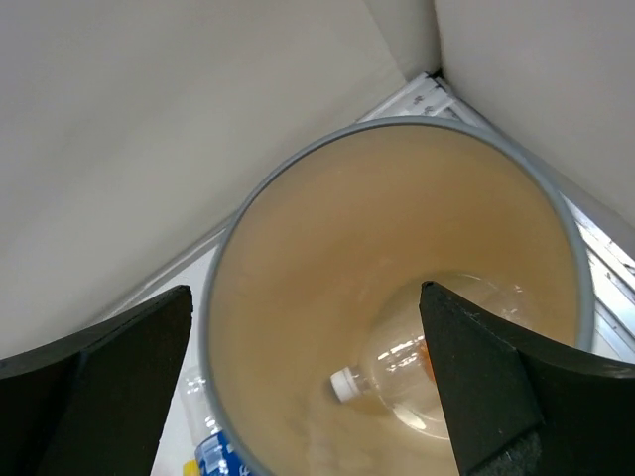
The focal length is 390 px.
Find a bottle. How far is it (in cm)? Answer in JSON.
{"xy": [393, 369], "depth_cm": 44.3}
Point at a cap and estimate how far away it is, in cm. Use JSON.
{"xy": [342, 381], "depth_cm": 39.2}
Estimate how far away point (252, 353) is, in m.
0.302
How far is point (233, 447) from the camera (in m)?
0.228
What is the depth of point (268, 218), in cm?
31.3
